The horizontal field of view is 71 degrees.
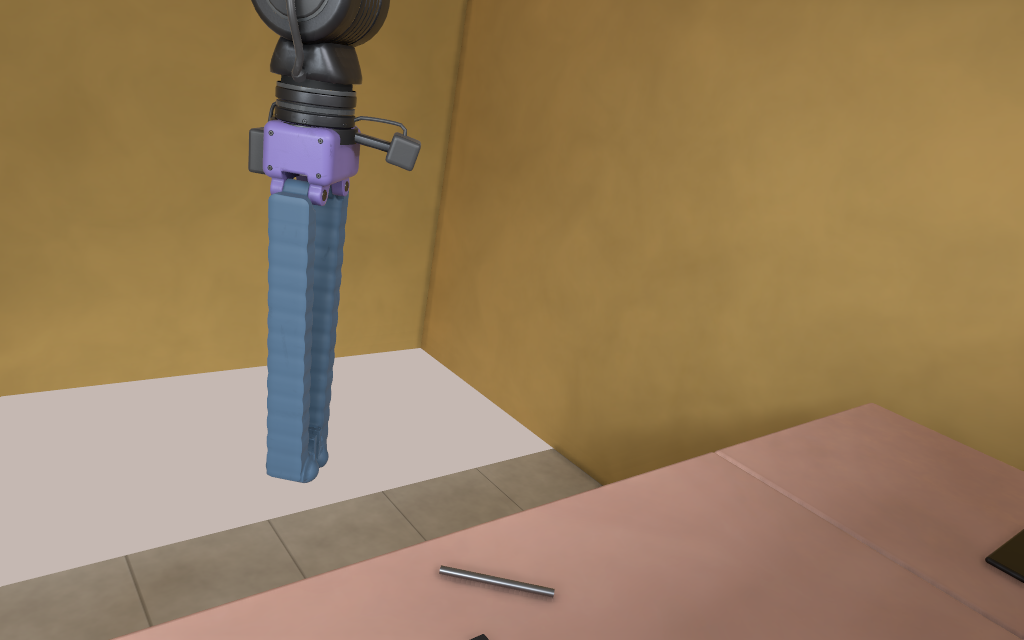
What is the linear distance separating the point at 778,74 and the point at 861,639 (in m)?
1.858

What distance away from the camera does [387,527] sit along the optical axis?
8.493 feet

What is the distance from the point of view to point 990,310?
1.904 metres

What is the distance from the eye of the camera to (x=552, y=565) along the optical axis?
1.046 metres

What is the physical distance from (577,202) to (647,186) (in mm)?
397

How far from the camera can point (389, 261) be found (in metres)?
3.888

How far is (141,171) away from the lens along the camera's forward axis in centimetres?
299.4

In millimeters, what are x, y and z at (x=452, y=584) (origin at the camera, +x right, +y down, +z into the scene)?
(-81, 360, 972)

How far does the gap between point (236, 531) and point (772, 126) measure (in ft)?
7.407

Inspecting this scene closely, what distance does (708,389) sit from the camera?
2637 mm

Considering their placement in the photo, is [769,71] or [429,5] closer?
[769,71]

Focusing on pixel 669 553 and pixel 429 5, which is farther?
pixel 429 5

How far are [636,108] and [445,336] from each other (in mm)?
1748

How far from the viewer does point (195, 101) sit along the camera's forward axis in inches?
119.01

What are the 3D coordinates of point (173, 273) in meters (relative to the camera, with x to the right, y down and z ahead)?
(-1.529, -0.210, 3.221)

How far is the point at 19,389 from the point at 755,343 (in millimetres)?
2979

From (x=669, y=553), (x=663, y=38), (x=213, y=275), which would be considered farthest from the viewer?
(x=213, y=275)

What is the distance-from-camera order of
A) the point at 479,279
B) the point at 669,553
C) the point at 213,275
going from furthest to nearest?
the point at 479,279 → the point at 213,275 → the point at 669,553

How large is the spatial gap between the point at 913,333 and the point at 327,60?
2.014 meters

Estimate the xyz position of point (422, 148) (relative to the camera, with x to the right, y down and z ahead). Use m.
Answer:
(-0.472, -0.905, 3.762)

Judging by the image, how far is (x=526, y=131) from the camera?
10.932 ft

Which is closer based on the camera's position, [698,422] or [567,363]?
[698,422]

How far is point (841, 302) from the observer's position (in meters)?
2.220
